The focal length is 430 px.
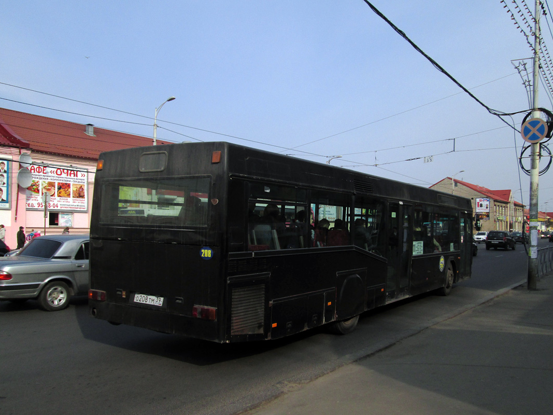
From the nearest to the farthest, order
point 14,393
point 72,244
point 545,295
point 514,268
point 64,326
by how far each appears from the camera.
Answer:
point 14,393 → point 64,326 → point 72,244 → point 545,295 → point 514,268

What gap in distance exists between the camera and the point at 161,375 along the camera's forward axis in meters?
5.35

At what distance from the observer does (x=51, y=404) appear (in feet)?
14.3

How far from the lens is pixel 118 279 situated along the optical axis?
19.5ft

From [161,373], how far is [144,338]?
5.74ft

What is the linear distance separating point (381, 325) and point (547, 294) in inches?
255

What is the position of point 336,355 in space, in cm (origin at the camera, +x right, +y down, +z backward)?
(88, 219, -637)

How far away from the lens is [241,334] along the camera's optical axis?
526 cm

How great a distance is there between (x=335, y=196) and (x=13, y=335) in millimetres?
5747

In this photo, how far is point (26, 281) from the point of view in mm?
8441

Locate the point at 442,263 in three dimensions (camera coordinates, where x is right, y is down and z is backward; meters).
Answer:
(4.48, 1.50, -11.59)

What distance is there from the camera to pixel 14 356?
595 centimetres

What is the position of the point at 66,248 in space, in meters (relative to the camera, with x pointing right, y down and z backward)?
(-4.61, 0.89, -9.39)

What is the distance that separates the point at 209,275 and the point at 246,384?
4.49 ft

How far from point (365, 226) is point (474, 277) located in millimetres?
11451

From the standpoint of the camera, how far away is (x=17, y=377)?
513 cm

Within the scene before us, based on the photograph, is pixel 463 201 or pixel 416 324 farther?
pixel 463 201

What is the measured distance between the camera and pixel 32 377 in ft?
16.9

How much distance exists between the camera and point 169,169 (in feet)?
18.6

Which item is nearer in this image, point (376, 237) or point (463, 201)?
point (376, 237)

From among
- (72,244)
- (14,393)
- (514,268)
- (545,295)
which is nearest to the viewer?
(14,393)

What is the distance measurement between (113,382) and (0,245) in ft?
51.7
